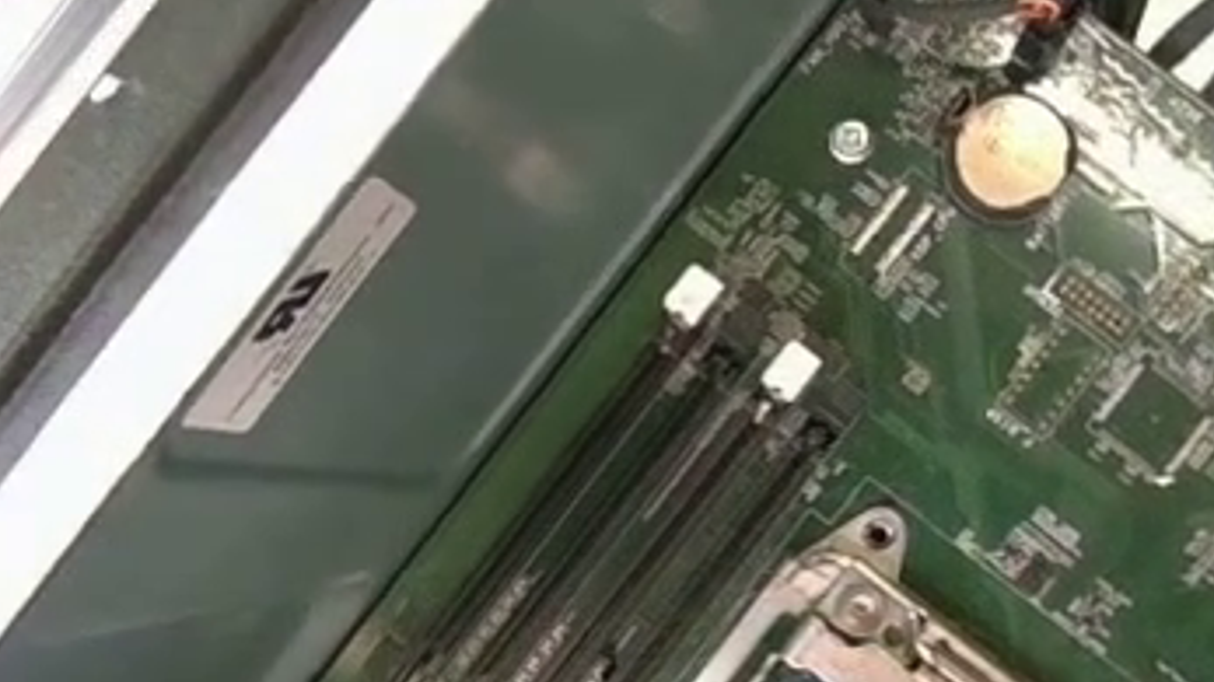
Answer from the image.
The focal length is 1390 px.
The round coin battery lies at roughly 23.9 cm from the camera.
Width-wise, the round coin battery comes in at 2.3 cm.
